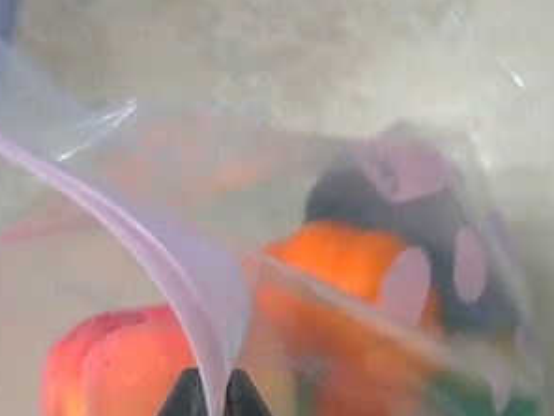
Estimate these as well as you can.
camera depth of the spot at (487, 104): 47.5 centimetres
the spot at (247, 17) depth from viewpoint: 57.1 centimetres
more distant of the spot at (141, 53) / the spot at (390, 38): the spot at (141, 53)
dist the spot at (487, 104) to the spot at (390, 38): 7.8 centimetres
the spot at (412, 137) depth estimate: 48.6 centimetres
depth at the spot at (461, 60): 49.0 centimetres
